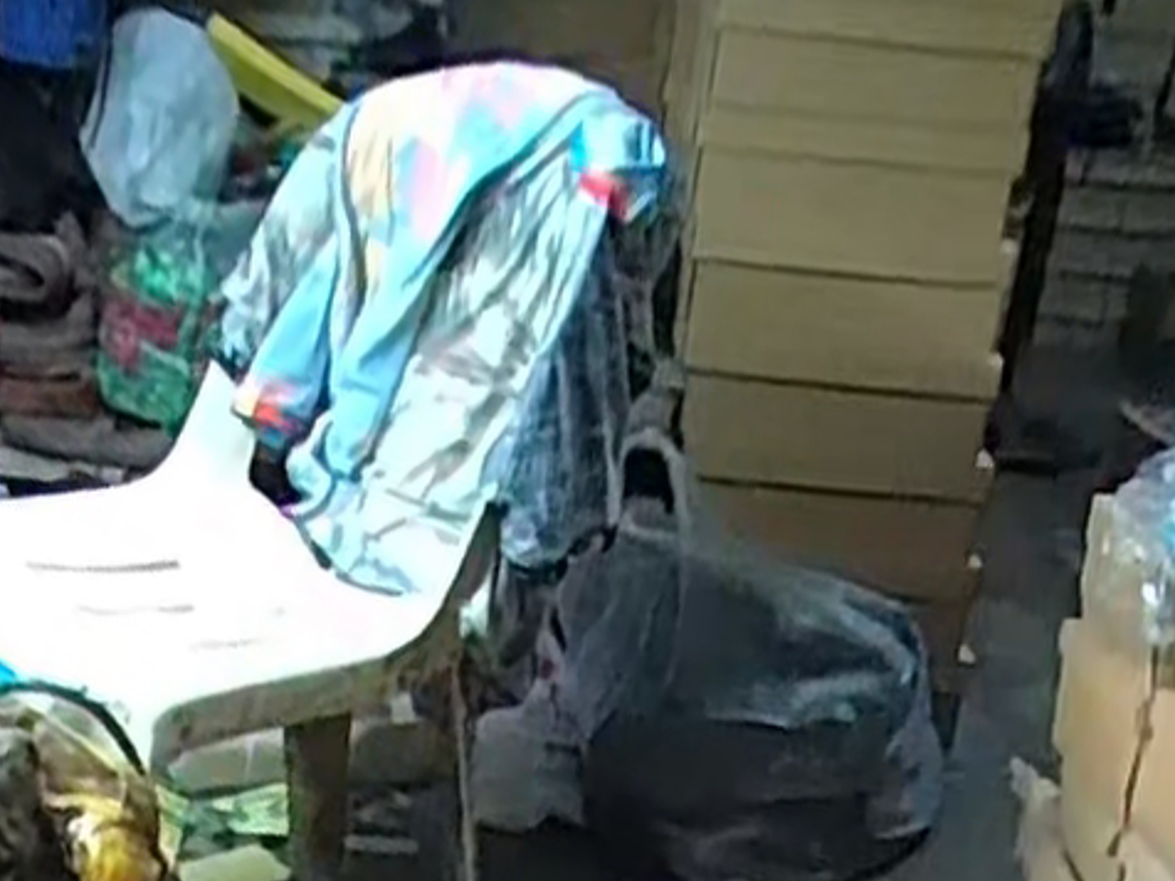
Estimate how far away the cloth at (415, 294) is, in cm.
135.1
